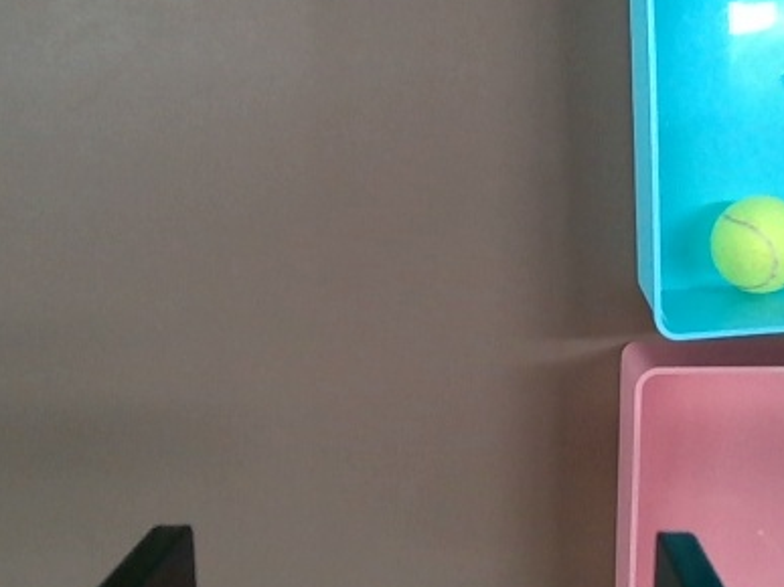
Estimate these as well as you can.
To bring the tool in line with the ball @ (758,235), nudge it right.
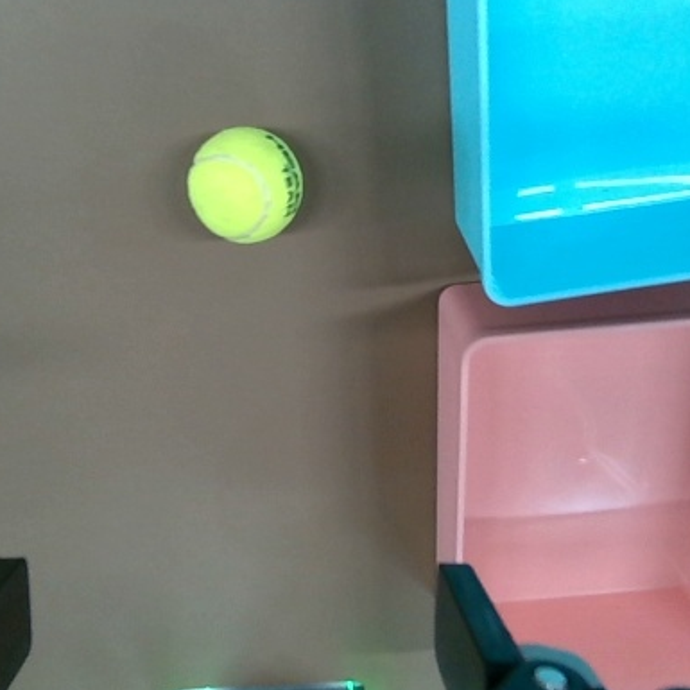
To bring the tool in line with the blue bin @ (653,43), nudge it right.
